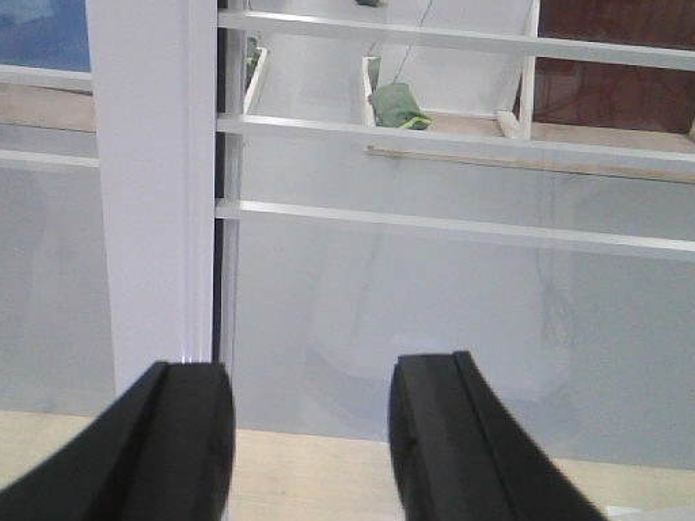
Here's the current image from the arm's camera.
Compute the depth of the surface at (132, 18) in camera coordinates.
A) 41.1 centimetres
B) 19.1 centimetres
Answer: A
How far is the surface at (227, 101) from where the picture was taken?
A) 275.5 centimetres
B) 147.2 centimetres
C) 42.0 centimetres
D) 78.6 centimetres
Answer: C
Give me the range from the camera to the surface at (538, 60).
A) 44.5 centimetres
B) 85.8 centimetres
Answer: A
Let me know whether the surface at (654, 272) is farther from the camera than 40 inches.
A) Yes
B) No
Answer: B
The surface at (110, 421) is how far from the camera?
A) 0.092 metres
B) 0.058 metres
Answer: A
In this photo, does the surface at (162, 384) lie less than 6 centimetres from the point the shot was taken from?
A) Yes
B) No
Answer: B
